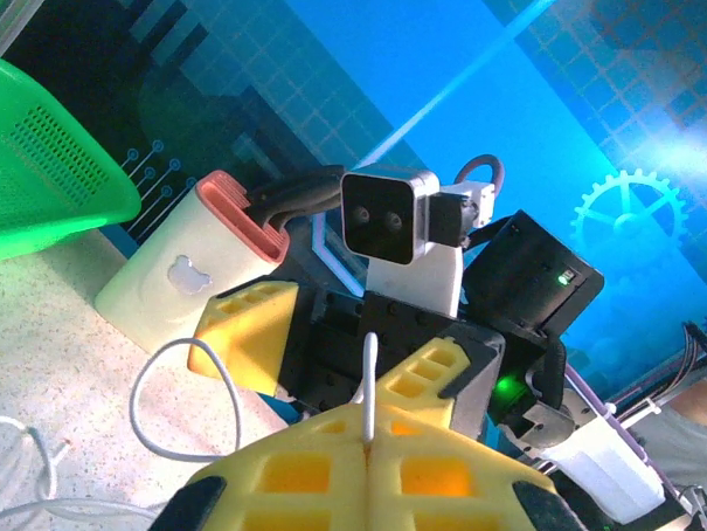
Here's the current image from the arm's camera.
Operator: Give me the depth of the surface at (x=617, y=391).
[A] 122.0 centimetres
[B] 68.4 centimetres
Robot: [B] 68.4 centimetres
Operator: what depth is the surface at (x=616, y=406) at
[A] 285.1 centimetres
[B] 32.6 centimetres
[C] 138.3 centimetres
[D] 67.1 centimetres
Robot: [D] 67.1 centimetres
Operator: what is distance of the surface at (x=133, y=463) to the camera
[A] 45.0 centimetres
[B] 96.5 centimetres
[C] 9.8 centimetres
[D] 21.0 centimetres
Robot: [A] 45.0 centimetres
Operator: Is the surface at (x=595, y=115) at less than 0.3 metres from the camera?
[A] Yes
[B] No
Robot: [B] No
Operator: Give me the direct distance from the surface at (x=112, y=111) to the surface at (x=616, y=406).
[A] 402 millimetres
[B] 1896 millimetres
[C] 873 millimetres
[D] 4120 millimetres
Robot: [C] 873 millimetres
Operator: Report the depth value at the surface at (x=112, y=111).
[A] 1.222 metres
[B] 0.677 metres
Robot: [B] 0.677 metres
